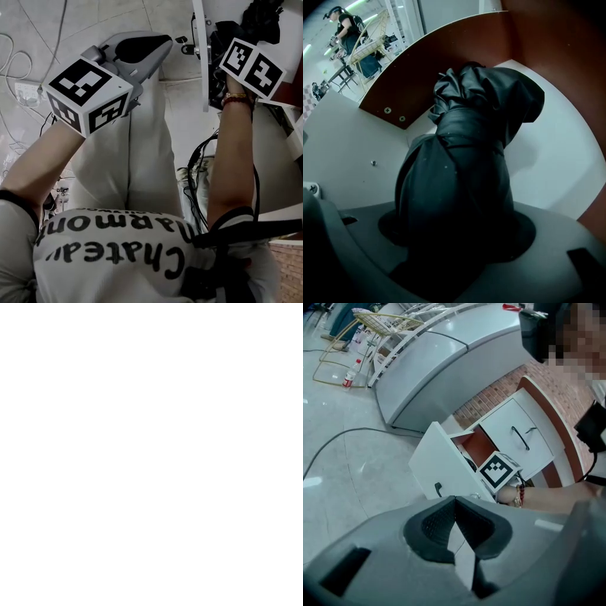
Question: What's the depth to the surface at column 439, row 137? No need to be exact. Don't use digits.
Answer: ten centimetres

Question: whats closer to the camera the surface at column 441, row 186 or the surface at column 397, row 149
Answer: the surface at column 441, row 186

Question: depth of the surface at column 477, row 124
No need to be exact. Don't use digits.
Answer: eleven centimetres

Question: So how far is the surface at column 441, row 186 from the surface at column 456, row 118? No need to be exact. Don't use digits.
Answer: nine centimetres

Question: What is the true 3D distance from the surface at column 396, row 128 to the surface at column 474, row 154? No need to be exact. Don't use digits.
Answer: fifty-four centimetres

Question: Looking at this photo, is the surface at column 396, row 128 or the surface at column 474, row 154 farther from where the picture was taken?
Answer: the surface at column 396, row 128

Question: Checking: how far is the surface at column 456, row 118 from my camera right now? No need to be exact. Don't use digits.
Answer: eleven centimetres

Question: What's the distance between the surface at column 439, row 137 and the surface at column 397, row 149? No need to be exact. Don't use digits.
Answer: forty-two centimetres

